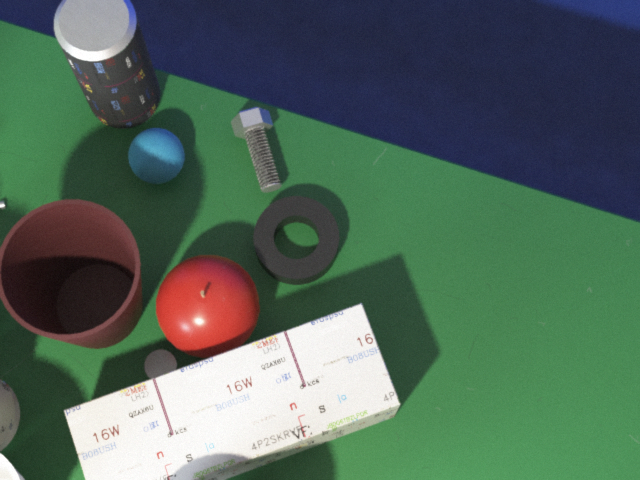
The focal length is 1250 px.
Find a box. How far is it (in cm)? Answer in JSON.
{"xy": [240, 406], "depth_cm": 79.6}
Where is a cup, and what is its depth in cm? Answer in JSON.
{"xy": [72, 274], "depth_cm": 88.6}
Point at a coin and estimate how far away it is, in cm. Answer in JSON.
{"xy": [159, 363], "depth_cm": 87.1}
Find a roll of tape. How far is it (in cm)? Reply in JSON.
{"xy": [289, 215], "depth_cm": 88.2}
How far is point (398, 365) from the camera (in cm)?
87.3
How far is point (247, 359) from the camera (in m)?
0.804
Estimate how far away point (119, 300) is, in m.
0.881
